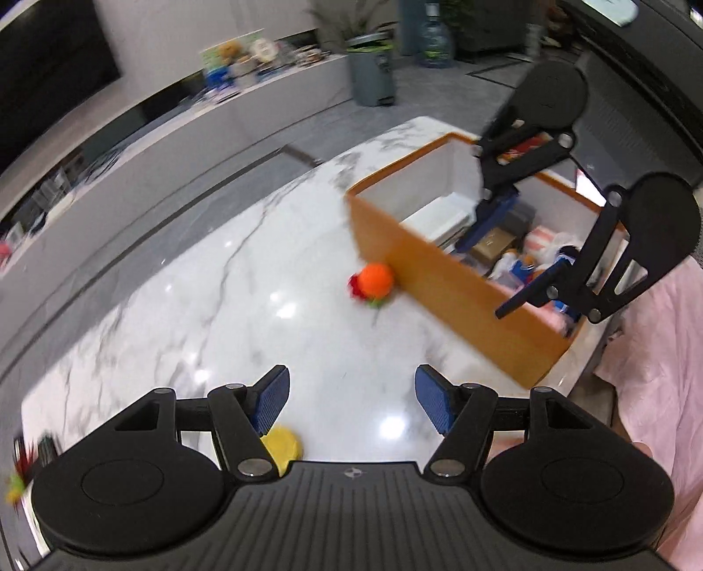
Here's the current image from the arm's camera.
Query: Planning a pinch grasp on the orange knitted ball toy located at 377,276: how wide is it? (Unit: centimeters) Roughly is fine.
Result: 4 cm
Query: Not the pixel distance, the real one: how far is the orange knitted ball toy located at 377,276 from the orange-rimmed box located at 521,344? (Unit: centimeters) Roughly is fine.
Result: 18 cm
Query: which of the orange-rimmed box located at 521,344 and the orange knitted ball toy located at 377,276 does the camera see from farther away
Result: the orange knitted ball toy
